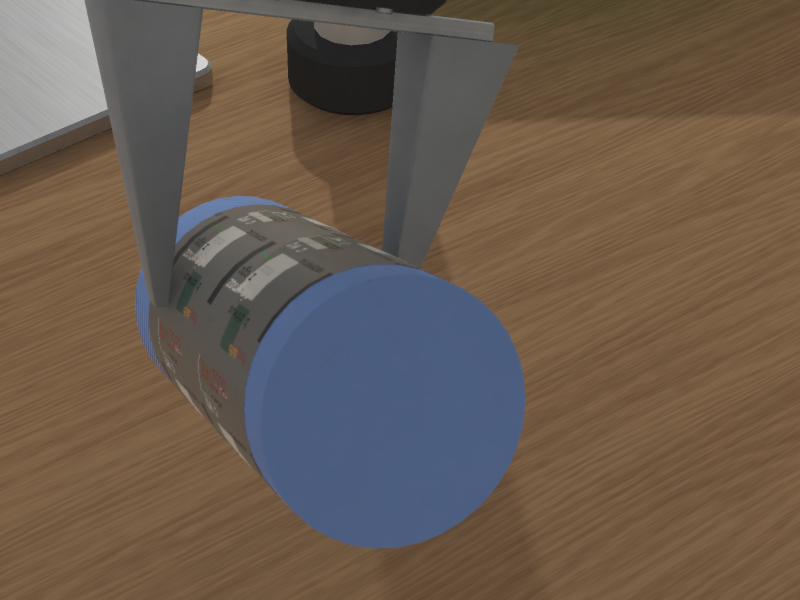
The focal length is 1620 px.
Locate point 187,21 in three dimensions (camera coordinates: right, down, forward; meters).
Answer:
(-0.060, -0.079, 0.457)

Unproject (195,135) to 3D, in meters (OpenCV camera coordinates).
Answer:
(-0.102, -0.082, 0.809)

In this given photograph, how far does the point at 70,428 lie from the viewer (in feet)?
2.136

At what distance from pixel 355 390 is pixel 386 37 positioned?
0.449 metres

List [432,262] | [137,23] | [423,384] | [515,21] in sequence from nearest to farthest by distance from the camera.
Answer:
[423,384], [137,23], [432,262], [515,21]

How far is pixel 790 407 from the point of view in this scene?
0.665 meters

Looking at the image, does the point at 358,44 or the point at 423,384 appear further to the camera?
the point at 358,44

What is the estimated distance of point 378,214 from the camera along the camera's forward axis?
76.1 cm

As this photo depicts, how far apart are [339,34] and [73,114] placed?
0.137 meters

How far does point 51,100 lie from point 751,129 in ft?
1.155

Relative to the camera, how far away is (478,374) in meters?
0.405

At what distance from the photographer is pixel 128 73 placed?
0.456 metres

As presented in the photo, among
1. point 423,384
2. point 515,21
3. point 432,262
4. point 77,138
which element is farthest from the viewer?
point 515,21

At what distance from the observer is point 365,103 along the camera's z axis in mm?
816

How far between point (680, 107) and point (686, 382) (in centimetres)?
20.8

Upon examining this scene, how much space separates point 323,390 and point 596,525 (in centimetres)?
25.0

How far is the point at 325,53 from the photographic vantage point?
2.639 feet

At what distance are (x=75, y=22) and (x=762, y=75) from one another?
367 millimetres

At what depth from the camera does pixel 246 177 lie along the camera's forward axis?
0.783m

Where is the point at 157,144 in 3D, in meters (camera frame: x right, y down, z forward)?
(-0.070, -0.045, 0.465)

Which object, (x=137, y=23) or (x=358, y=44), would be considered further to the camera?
(x=358, y=44)

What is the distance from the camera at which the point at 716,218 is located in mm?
762

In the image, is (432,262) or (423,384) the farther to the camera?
(432,262)
